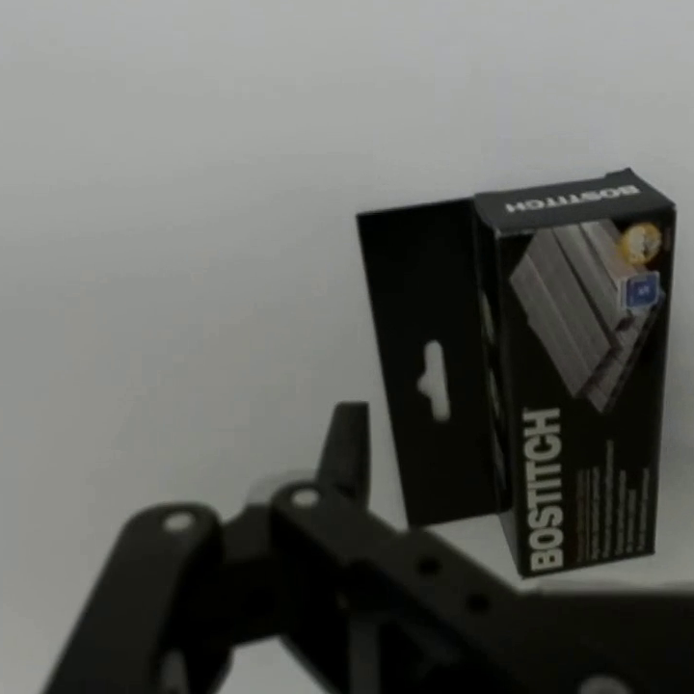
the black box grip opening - 3.1 inches.
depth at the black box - 6.5 inches.
